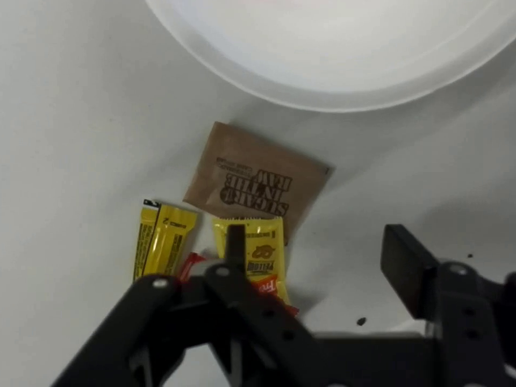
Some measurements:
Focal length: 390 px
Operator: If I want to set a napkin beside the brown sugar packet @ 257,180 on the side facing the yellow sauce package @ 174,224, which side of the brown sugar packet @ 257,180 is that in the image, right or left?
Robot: left
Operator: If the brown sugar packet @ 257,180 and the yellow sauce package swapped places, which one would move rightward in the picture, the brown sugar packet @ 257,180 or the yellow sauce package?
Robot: the yellow sauce package
